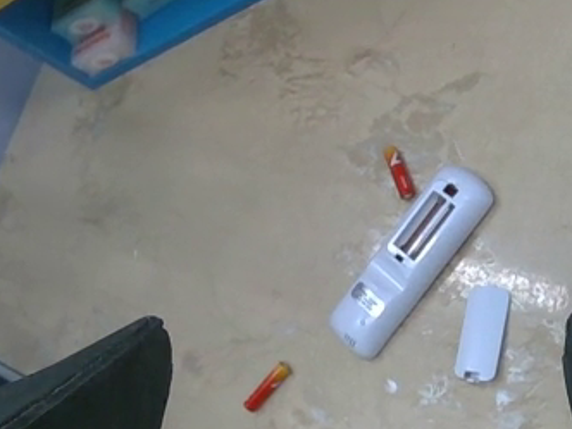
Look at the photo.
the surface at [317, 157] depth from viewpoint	54.3 cm
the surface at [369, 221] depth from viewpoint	49.3 cm
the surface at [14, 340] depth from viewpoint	70.2 cm
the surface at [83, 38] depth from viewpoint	72.6 cm
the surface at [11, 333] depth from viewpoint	71.0 cm
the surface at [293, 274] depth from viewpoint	51.9 cm
